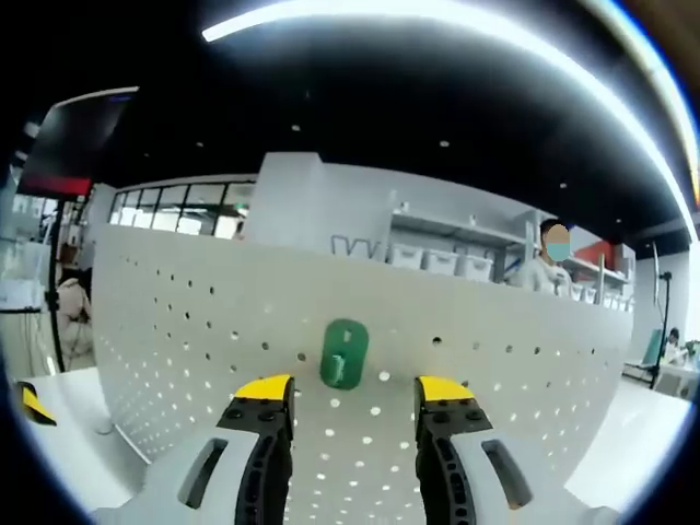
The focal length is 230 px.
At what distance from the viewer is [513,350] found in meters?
0.116

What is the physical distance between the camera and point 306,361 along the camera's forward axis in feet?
0.434

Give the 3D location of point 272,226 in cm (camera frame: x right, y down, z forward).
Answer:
(-92.8, -49.2, 250.0)

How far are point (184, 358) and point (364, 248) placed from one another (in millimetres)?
2416

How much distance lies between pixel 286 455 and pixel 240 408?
0.084ft

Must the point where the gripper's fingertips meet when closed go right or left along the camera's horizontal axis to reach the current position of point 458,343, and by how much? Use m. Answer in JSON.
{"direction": "right", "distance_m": 0.050}

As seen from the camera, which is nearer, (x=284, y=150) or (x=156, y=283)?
(x=156, y=283)

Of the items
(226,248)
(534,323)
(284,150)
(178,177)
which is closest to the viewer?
(534,323)

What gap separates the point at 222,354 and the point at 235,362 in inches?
0.49

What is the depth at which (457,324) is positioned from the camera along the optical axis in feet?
0.403

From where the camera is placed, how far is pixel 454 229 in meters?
2.081

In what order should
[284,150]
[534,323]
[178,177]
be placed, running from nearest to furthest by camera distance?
1. [534,323]
2. [284,150]
3. [178,177]

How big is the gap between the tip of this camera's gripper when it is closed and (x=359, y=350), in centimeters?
1.2

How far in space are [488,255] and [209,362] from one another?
2853 mm

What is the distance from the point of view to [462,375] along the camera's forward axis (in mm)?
120

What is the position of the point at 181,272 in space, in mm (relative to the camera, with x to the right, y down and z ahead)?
(-141, 2, 150)

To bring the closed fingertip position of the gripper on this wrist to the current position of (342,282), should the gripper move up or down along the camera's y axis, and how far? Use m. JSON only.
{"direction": "up", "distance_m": 0.048}

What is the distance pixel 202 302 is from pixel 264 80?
2.310m

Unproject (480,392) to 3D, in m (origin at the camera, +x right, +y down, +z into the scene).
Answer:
(0.081, 0.078, 0.117)

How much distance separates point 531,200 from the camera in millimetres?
2364

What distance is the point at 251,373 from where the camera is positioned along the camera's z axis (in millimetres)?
136

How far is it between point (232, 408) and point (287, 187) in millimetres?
2791

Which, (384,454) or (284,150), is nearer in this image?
(384,454)

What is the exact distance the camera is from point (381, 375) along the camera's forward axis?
12.6 cm

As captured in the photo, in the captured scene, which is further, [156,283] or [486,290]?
[156,283]

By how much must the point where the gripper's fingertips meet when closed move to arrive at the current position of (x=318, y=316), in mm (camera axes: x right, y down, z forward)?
(-32, -28, 6)

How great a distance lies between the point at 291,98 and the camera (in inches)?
67.51
